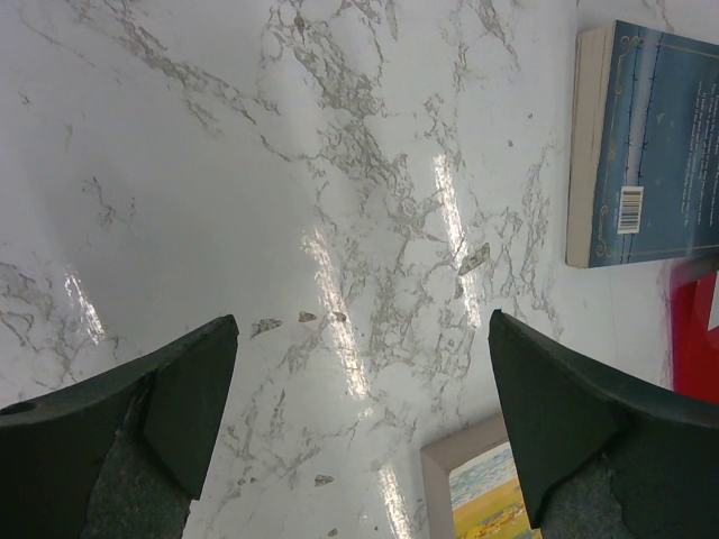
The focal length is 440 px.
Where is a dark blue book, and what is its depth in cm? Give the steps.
Position in the image: (645, 137)
Edge pixels: (642, 27), (642, 261)
Span in the image = 261 − 27 = 234 px
True span ≈ 14.7 cm
Depth = focal length × true span / span in the image = 440 × 14.7 / 234 = 27.6 cm
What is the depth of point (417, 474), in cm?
26.1
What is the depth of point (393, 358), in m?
0.243
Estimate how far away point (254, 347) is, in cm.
20.7
